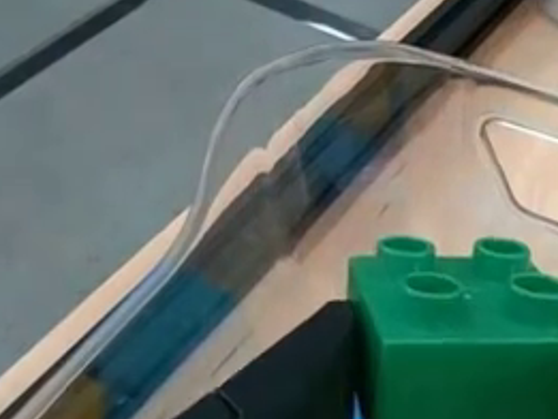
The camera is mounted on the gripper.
- which is nearer, the green studded brick near (475, 353) or the spot at (315, 148)
Reply in plain English.
- Between the green studded brick near (475, 353) and the spot at (315, 148), the one closer to the camera is the green studded brick near (475, 353).
- checking depth order, the spot at (539, 202) or the spot at (435, 308) nearer the camera? Reply in plain English.
- Looking at the spot at (539, 202) and the spot at (435, 308), the camera sits closer to the spot at (435, 308).
- in the picture how much farther away the spot at (37, 214) is than the spot at (445, 343)
Roughly is fine. Reply in plain English.
- The range offset of the spot at (37, 214) beyond the spot at (445, 343) is 1.47 m.
- Tell me the distance from the viewpoint to the spot at (484, 413). Roughly is fine. Reply in plain English.
- Judging by eye, the spot at (484, 413) is 0.09 m from the camera.
